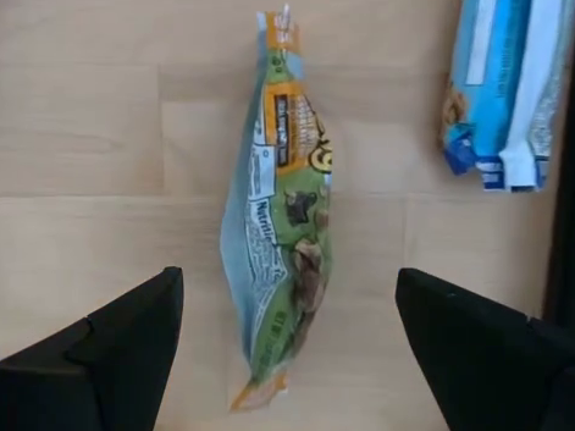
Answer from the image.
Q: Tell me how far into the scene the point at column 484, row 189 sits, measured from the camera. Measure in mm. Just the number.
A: 153
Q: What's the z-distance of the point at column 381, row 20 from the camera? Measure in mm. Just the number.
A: 137
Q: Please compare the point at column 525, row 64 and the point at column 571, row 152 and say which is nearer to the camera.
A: point at column 525, row 64
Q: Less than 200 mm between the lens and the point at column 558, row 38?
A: Yep.
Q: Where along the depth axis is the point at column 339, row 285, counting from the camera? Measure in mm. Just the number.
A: 153
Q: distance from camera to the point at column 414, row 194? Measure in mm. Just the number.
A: 150
